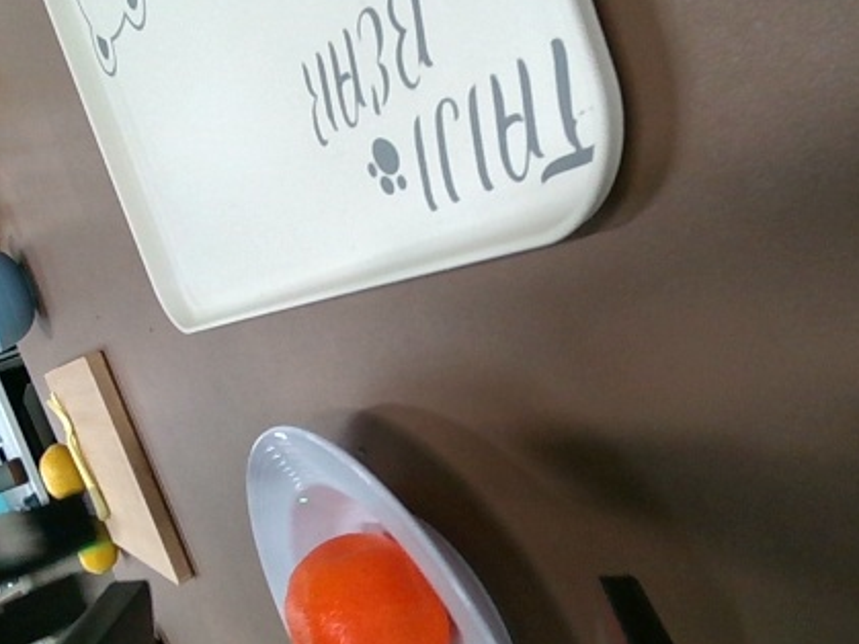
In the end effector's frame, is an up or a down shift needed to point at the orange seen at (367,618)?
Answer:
Down
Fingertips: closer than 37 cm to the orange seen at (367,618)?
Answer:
Yes
